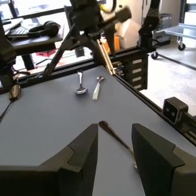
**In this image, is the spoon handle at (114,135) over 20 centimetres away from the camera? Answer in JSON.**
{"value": true}

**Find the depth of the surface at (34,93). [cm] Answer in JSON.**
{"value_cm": 61.0}

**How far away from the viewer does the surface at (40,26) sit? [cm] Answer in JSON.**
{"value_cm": 109.6}

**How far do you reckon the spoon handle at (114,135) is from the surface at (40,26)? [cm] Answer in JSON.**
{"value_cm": 96.7}

